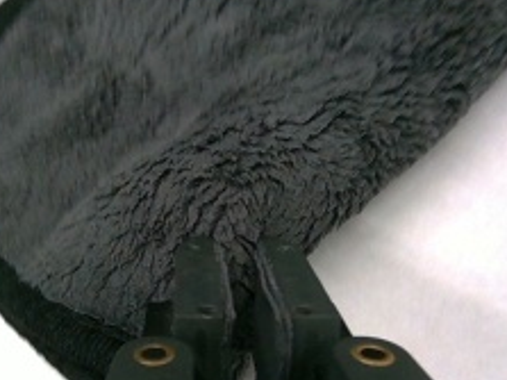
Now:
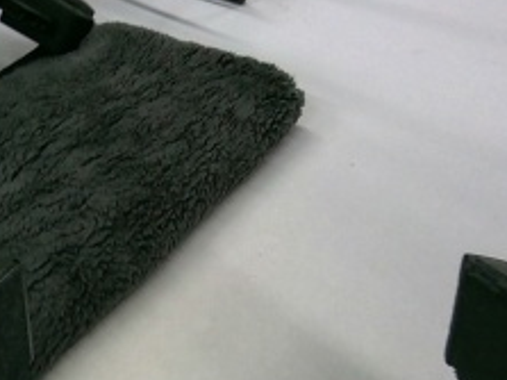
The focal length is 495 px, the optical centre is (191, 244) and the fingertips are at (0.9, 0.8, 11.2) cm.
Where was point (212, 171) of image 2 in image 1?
out of view
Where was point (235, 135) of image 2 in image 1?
out of view
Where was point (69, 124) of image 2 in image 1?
out of view
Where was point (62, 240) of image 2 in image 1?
[334, 84]
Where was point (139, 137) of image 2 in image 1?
out of view
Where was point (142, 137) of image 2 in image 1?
out of view
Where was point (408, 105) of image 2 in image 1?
out of view
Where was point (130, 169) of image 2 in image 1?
out of view
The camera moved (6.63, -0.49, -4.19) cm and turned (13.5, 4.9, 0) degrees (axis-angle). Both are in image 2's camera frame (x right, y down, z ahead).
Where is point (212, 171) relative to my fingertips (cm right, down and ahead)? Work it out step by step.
Match in image 1: out of view, so can't triangulate
Depth ≈ 18.0 cm
Right of the camera = (x − centre x) × depth / focal length = (212 − 191) × 18.0 / 495 = 0.8 cm
Down from the camera = (y − centre y) × depth / focal length = (171 − 244) × 18.0 / 495 = -2.7 cm
From the fingertips = (right, down, depth) − fingertips = (0.8, -2.7, 18.0) − (0.9, 0.8, 11.2) = (-0.1, -3.5, 6.8) cm
Is that point where the fingertips would close? no
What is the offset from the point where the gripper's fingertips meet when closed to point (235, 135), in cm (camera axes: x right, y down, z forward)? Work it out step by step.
Match in image 1: out of view, so can't triangulate
Depth ≈ 18.6 cm
Right of the camera = (x − centre x) × depth / focal length = (235 − 191) × 18.6 / 495 = 1.7 cm
Down from the camera = (y − centre y) × depth / focal length = (135 − 244) × 18.6 / 495 = -4.1 cm
From the fingertips = (right, down, depth) − fingertips = (1.7, -4.1, 18.6) − (0.9, 0.8, 11.2) = (0.8, -4.9, 7.4) cm
Is that point where the fingertips would close? no
